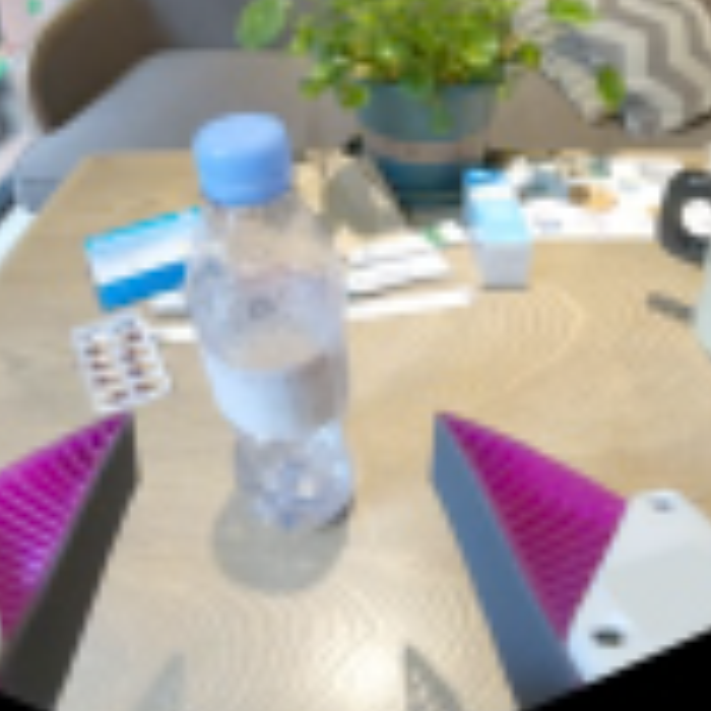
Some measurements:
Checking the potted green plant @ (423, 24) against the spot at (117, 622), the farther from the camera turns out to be the potted green plant @ (423, 24).
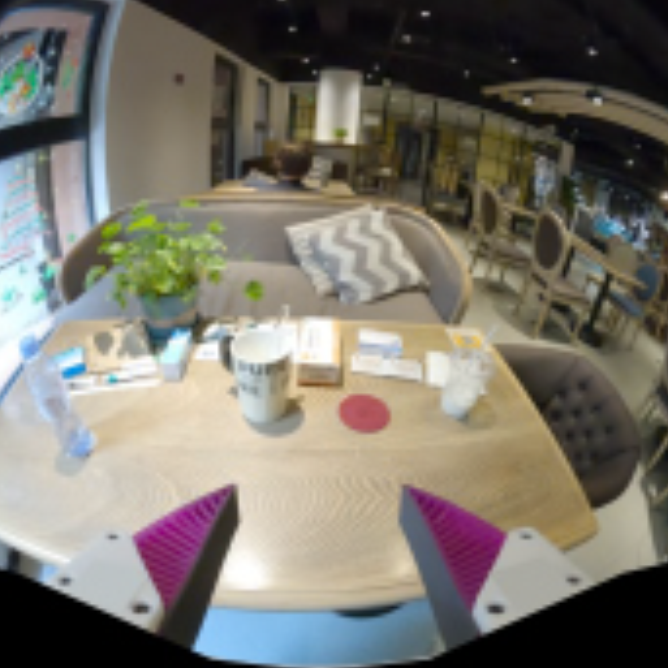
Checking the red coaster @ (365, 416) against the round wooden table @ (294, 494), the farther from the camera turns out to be the red coaster.
